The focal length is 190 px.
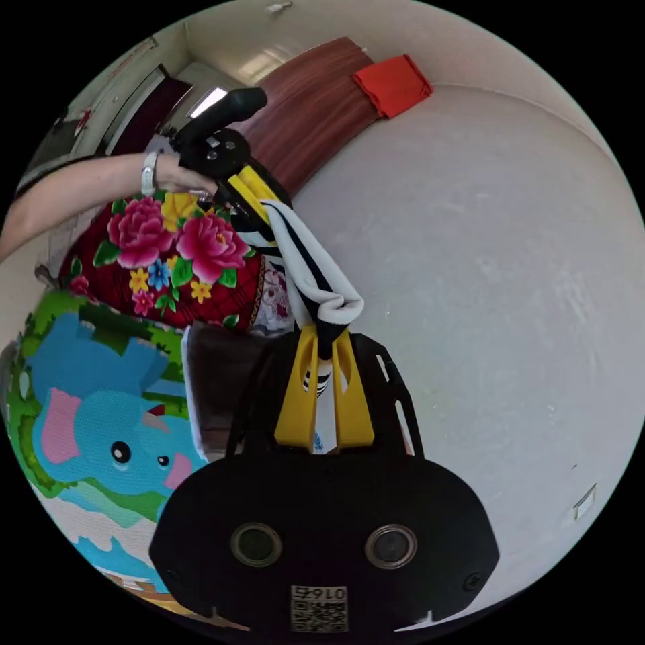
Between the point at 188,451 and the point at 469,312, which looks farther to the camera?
the point at 469,312

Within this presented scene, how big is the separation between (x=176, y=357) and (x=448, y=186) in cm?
105.7

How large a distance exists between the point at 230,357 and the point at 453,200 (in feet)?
2.895

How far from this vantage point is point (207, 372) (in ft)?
1.398

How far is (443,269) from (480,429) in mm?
454

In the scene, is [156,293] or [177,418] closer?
[177,418]

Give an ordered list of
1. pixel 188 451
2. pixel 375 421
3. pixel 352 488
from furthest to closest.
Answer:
pixel 188 451 > pixel 375 421 > pixel 352 488

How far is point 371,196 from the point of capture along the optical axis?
70.5cm

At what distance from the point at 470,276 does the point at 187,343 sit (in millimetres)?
839

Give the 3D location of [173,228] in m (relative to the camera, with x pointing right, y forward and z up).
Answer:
(-0.499, 0.454, 0.324)

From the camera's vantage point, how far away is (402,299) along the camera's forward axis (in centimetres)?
55.1

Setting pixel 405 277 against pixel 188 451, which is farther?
pixel 405 277

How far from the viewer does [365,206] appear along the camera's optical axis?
716 mm

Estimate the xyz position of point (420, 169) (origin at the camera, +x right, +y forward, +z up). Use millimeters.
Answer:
(400, 561, 655)

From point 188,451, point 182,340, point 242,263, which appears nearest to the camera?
point 188,451

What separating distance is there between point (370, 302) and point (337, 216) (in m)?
0.486

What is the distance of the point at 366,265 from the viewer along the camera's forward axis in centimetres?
65.6

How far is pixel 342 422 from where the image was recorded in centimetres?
6.5

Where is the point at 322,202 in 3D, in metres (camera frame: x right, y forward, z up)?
(-0.015, 0.901, 0.678)

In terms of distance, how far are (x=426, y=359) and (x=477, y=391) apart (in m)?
0.165

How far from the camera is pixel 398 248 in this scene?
0.586m

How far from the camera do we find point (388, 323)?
0.562 m

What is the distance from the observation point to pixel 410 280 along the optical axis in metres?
0.544
